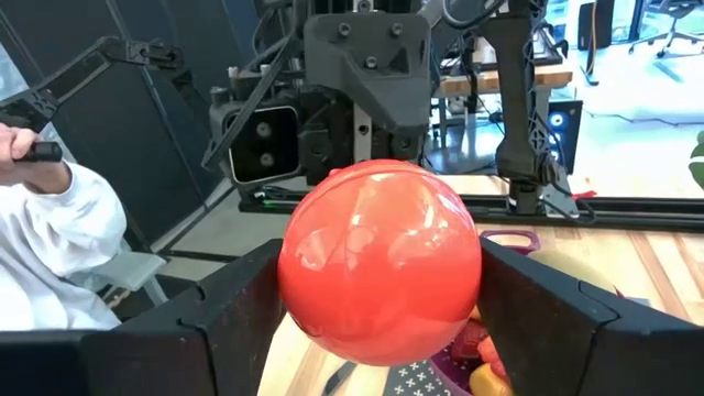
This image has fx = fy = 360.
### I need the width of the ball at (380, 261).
2 inches

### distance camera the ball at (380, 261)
3 inches

